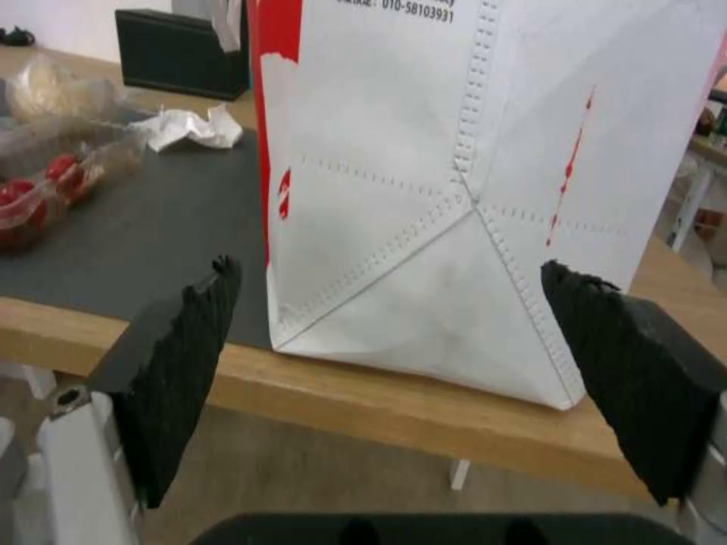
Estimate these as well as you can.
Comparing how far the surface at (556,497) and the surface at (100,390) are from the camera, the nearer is the surface at (100,390).
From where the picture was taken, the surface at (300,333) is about 23.7 cm away.
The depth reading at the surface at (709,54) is 17.1 cm.
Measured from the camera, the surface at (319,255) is 21.7 cm away.
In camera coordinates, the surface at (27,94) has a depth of 42.6 cm.
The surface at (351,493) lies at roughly 105.8 cm from the camera.
